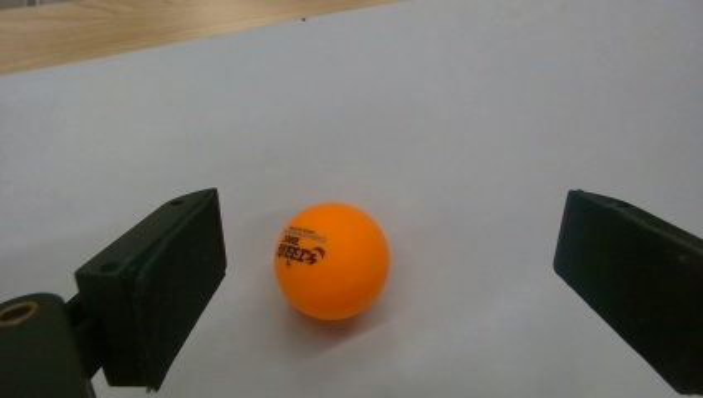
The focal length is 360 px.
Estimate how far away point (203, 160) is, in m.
0.171
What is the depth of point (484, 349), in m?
0.136
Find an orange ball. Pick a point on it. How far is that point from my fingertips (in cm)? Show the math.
Where the fingertips would meet: pixel (383, 205), depth ≈ 11.2 cm
Orange ball: pixel (332, 259), depth ≈ 10.9 cm
Forward = object depth - fingertip depth = 10.9 - 11.2 = -0.3 cm
Right of the fingertips ≈ -1.6 cm
Down from the fingertips ≈ 1.6 cm
Distance = √(forward² + right² + down²) = √((-0.3)² + (-1.6)² + 1.6²) = 2.3 cm
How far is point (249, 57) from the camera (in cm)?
21.4
